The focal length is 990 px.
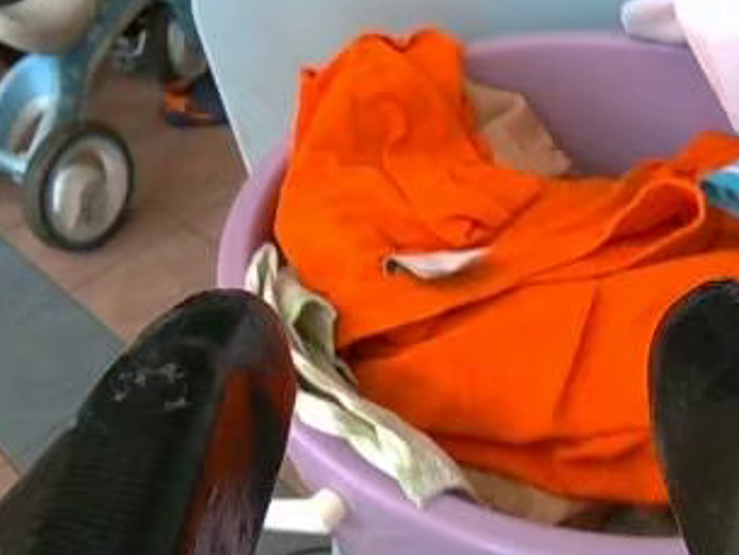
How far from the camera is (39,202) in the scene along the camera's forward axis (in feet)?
4.04

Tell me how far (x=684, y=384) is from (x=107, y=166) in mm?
1264

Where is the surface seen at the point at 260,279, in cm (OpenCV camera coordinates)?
(-4.1, 0.1, 37.9)

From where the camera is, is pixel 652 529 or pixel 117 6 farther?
pixel 117 6

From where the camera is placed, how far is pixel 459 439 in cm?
36.7

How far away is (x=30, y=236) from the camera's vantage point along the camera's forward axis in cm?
135.9

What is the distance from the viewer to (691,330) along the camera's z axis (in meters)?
0.10

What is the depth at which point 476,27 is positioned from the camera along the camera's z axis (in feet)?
1.83

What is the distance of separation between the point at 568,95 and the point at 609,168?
50 millimetres

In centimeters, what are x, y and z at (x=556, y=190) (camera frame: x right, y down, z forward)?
(8.5, -4.0, 44.6)

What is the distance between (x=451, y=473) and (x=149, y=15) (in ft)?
4.31

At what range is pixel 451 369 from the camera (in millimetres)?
364

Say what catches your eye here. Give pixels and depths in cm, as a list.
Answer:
- orange garment (592,275): 37.3 cm

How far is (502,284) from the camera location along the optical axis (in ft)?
1.23

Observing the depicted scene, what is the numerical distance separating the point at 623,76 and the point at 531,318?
8.98 inches

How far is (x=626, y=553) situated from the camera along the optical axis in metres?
0.30

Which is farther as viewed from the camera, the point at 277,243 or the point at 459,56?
the point at 459,56
